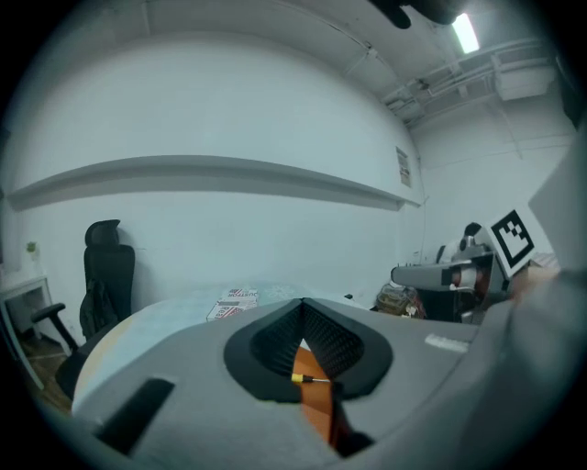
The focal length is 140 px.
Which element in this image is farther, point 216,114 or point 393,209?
point 393,209

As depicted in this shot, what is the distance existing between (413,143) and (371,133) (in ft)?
5.29

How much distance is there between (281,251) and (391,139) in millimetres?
2007

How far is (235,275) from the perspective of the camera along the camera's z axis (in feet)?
2.67

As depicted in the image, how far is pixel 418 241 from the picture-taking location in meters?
1.86

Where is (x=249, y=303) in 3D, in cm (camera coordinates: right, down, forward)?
(-19.1, 28.8, 51.8)

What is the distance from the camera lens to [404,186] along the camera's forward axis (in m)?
1.53

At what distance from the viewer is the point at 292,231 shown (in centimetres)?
98.2

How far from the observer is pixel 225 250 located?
787 millimetres

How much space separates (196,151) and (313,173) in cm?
73.6

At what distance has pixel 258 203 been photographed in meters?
0.88

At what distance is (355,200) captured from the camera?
4.167ft

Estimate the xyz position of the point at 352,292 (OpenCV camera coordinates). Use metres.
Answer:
(0.579, 0.600, 1.288)

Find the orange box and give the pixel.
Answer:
(320, 408)

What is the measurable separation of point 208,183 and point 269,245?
55.2 cm

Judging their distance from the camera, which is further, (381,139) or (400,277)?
(381,139)

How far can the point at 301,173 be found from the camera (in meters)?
0.92

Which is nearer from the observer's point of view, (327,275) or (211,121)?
(211,121)
